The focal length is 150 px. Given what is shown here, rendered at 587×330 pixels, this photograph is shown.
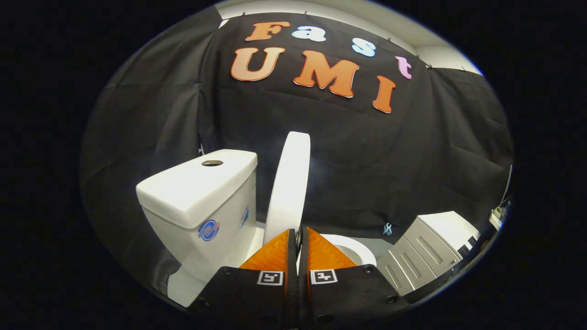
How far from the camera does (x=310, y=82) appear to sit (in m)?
0.84

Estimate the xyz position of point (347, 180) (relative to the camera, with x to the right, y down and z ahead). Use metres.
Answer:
(0.399, 0.120, 1.139)

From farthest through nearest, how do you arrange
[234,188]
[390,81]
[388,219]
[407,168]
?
[388,219], [407,168], [390,81], [234,188]

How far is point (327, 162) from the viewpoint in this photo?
108.0 cm

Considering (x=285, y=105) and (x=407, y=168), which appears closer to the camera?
(x=285, y=105)

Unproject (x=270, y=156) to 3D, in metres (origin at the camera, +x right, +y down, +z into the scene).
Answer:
(-0.201, -0.091, 1.069)

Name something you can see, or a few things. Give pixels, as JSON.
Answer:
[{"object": "toilet lid", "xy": [291, 183]}, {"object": "low white cabinet", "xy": [426, 252]}, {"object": "round flush button", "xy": [212, 162]}, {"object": "white seat ring", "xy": [355, 247]}]

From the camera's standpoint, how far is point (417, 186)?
1.11m

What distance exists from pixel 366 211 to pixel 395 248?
0.66 meters

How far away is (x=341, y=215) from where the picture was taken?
1293mm

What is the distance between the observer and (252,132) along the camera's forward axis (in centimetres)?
99.8

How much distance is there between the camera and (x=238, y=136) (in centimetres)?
101.0

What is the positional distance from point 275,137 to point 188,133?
2.129 feet

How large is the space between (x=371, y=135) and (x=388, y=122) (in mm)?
203

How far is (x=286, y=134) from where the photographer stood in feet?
3.28

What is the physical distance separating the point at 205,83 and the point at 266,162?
2.953ft

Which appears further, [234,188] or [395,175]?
[395,175]

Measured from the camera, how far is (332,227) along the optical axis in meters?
1.37
